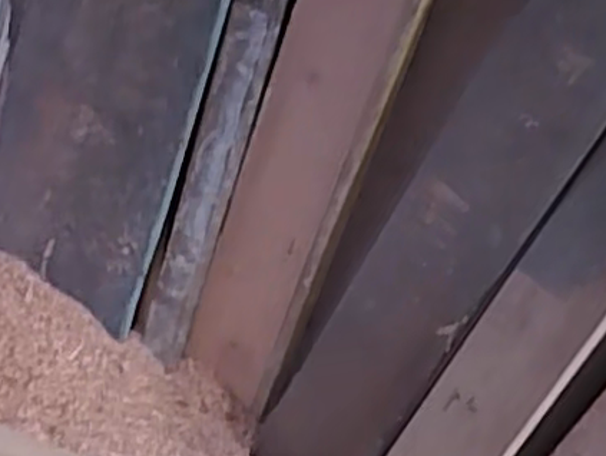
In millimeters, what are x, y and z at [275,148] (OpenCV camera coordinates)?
(-30, -90, 1018)

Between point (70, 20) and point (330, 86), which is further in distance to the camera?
point (70, 20)

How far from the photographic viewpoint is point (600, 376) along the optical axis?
0.870 metres

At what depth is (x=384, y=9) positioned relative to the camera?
925 millimetres

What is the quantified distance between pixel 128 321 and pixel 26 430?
0.577ft

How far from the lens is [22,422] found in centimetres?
111.9

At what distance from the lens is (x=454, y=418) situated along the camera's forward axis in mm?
938

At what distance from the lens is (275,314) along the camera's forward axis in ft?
3.583

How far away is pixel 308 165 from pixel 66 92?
33.2cm

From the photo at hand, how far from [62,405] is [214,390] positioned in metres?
0.185

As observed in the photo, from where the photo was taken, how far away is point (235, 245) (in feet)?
3.551

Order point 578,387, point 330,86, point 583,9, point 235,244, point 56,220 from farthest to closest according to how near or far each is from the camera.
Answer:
1. point 56,220
2. point 235,244
3. point 330,86
4. point 578,387
5. point 583,9

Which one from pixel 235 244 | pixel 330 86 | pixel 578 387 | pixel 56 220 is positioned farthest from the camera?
pixel 56 220

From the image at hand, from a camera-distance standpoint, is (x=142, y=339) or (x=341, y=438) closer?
(x=341, y=438)

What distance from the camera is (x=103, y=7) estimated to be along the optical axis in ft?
3.446

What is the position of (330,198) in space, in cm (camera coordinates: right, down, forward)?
(3.1, -3.3, 100.7)

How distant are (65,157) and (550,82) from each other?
62.6 centimetres

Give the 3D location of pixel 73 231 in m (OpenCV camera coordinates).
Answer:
(-0.296, 0.005, 1.189)

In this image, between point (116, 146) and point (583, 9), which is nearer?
point (583, 9)

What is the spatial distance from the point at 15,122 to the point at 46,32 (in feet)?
0.458

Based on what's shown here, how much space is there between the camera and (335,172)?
3.268ft

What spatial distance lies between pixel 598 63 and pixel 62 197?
704 mm

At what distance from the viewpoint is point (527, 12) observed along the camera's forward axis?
812mm
